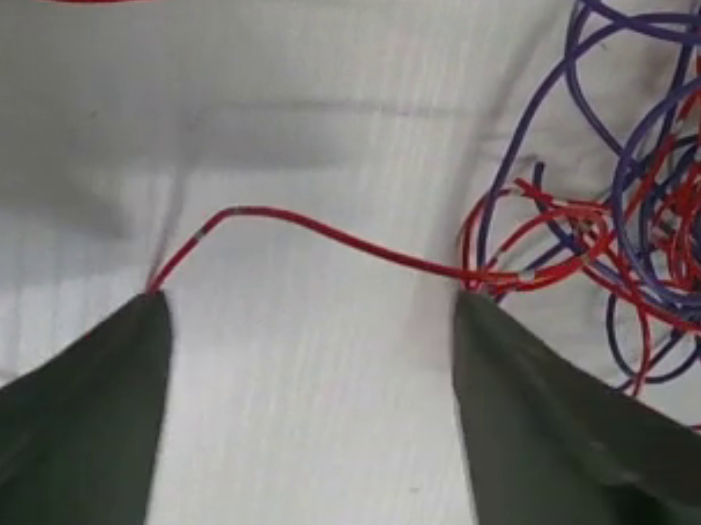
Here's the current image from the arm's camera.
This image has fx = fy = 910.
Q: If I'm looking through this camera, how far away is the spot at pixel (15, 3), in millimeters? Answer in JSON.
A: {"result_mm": 123}
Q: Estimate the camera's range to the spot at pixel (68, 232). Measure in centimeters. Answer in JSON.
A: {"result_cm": 14.7}
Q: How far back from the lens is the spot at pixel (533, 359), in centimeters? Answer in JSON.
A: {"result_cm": 11.2}
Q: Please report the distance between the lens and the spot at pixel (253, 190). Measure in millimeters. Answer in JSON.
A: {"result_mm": 159}
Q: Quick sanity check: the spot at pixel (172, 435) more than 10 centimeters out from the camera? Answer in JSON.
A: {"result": true}
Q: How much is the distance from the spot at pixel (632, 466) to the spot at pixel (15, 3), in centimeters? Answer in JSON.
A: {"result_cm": 9.9}
